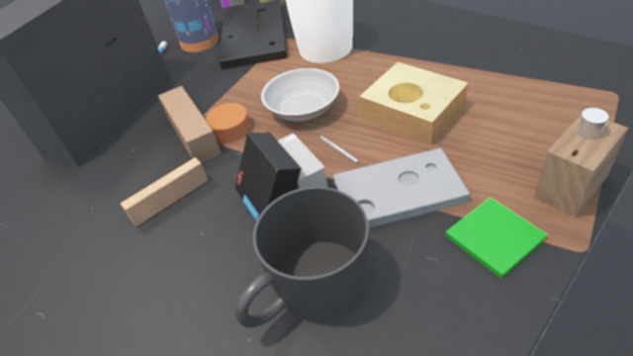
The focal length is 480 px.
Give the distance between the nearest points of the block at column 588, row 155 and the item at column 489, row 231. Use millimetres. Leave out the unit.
35
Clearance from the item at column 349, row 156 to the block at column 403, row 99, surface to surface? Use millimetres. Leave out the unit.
58
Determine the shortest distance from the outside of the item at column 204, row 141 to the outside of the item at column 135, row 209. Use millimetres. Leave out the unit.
20
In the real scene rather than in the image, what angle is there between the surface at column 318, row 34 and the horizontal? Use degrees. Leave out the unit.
86
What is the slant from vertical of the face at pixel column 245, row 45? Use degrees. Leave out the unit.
90
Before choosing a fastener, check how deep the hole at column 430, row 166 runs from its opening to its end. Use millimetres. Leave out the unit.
4
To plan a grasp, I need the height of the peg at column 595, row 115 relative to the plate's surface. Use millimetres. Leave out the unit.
21
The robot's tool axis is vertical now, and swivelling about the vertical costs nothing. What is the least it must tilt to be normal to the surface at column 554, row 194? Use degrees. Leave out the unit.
90
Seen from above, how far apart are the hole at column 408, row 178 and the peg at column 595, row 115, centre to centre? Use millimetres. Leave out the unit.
166
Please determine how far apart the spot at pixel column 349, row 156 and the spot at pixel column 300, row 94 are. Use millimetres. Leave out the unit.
147
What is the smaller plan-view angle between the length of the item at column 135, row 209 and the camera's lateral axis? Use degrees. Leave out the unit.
41
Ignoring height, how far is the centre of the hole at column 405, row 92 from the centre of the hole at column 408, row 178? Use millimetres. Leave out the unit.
123
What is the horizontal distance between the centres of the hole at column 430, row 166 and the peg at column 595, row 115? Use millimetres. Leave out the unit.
143
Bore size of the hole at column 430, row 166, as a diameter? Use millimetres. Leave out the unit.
12
